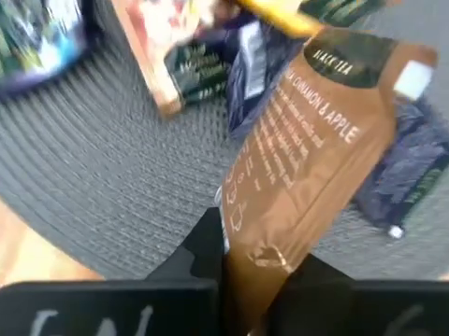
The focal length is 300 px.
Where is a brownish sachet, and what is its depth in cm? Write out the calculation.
Position in the image: (321, 136)
Opposite edges: (228, 279), (382, 37)
Span in pixels = √((382 − 228)² + (279 − 37)²) = 287 px
Actual span ≈ 6.3 cm
Distance = focal length × actual span / span in pixels = 300 × 6.3 / 287 = 6.6 cm
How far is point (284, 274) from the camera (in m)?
0.061
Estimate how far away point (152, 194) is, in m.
0.149
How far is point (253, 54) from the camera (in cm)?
13.7
